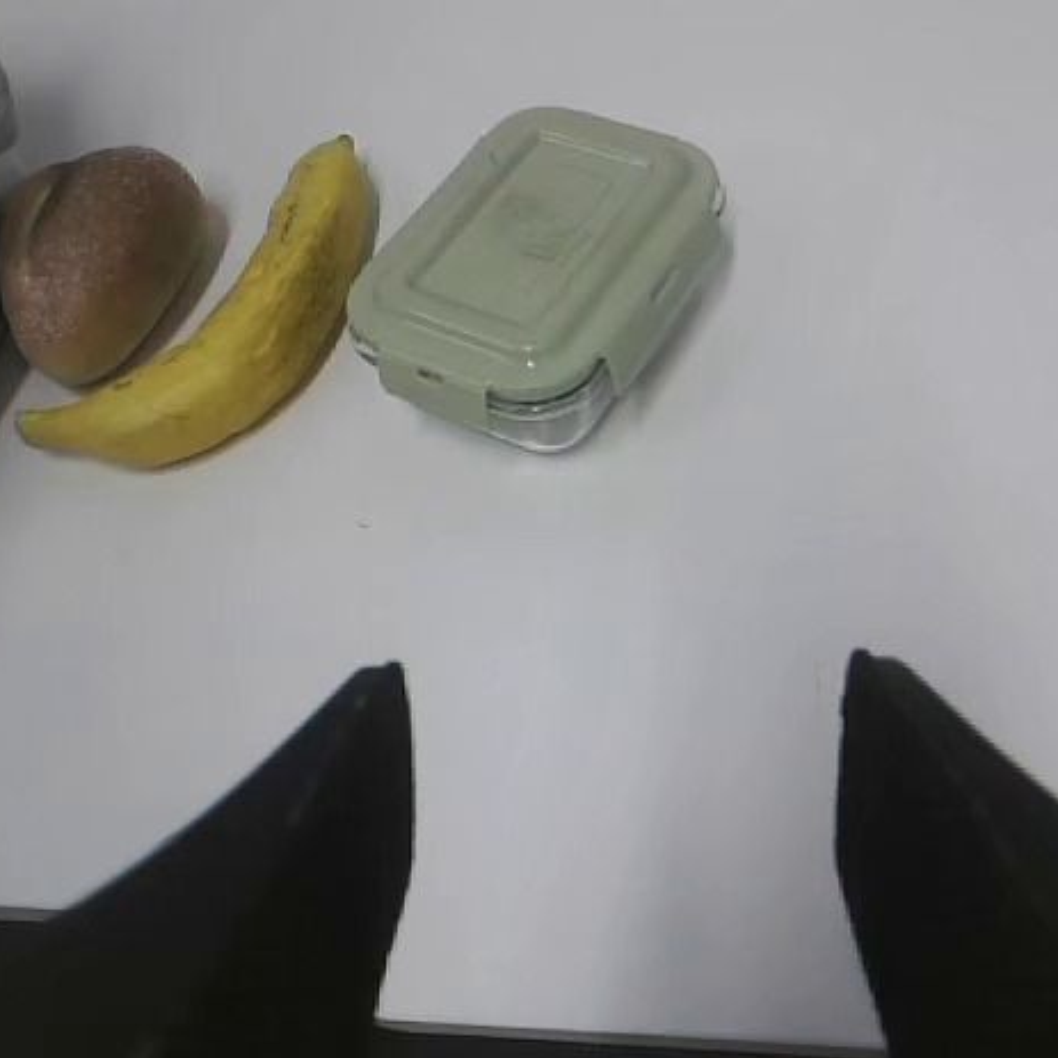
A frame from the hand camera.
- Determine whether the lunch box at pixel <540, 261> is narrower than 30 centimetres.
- Yes.
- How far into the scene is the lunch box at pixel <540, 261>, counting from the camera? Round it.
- 40 centimetres.
